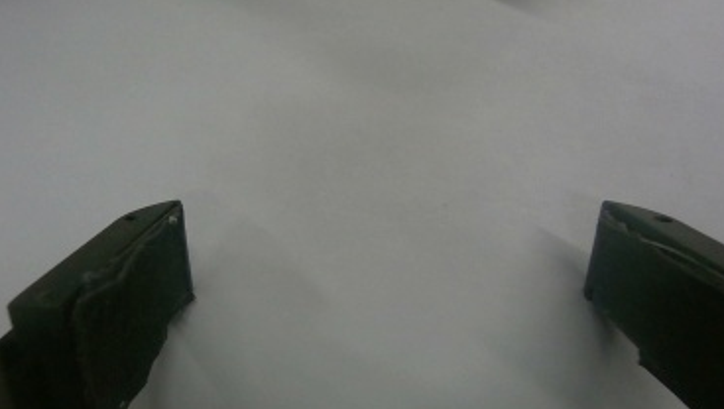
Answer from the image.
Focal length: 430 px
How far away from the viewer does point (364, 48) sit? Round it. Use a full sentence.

The photo places point (364, 48) at a depth of 13 centimeters.

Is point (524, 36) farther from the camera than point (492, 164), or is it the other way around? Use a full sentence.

Of point (524, 36) and point (492, 164), the more distant from the viewpoint is point (524, 36).

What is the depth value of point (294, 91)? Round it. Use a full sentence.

From the viewpoint of this photo, point (294, 91) is 12 centimeters away.

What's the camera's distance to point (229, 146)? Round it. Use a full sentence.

From the lens, point (229, 146) is about 12 centimeters away.

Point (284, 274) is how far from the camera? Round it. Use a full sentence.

From where the picture was taken, point (284, 274) is about 10 centimeters away.

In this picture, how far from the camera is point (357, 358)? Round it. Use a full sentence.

The estimated depth of point (357, 358) from the camera is 9 centimeters.

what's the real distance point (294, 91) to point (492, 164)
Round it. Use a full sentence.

Point (492, 164) lies at a distance from point (294, 91) of about 6 centimeters.

